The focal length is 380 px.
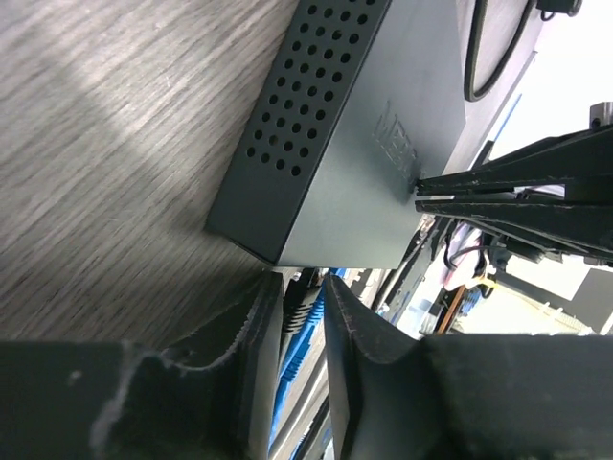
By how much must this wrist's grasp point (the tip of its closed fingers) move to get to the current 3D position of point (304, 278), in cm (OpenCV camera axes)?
(0.2, 0.0, 0.1)

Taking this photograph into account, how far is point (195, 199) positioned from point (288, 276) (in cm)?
7.3

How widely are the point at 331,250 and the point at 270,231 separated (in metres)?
0.03

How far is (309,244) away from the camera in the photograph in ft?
0.36

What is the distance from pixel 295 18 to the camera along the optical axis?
0.326 ft

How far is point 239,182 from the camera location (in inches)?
4.01

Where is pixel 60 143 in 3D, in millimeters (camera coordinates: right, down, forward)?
(-43, -15, 64)

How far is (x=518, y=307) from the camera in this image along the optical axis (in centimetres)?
331.3

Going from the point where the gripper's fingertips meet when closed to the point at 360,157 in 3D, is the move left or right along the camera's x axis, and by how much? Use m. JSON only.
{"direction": "right", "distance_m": 0.020}

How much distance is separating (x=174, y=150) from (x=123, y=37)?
0.03 m

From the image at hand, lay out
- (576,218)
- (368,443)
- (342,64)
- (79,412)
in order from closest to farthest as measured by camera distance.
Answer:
(79,412)
(368,443)
(342,64)
(576,218)

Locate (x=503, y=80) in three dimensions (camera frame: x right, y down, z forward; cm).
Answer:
(24.0, -18.5, 45.7)

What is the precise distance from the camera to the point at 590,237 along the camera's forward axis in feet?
0.47

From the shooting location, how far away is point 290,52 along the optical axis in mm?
99

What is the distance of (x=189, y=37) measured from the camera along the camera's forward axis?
3.01 inches

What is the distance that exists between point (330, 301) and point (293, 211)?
2.9cm

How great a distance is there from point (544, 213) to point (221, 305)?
0.438ft

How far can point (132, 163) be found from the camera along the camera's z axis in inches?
3.06

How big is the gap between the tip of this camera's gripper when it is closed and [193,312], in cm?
4.6

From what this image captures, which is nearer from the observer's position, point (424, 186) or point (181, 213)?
point (181, 213)

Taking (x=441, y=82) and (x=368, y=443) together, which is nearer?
(x=368, y=443)

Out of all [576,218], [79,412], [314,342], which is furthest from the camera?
[314,342]

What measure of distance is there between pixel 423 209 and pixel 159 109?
0.456 ft

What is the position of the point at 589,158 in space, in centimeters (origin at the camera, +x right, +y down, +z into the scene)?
(10.8, -2.8, 14.2)

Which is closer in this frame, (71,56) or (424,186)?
(71,56)

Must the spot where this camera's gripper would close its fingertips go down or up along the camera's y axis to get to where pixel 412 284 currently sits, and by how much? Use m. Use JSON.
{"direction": "down", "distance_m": 0.051}

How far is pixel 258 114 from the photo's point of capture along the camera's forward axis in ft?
0.34
